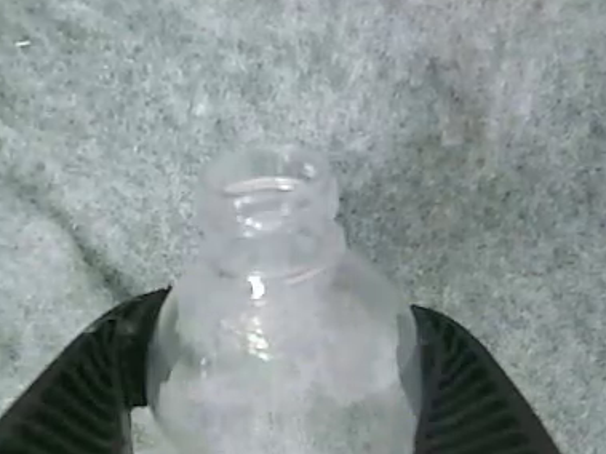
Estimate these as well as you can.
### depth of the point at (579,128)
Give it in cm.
Somewhere near 17.0 cm.

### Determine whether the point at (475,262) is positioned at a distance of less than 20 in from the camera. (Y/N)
Y

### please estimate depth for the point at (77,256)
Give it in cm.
It's 16.8 cm away.

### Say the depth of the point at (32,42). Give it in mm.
That's 159 mm.

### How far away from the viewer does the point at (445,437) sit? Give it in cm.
Somewhere near 9.9 cm.

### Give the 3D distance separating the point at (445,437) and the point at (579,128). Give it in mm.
Straight line: 99 mm.

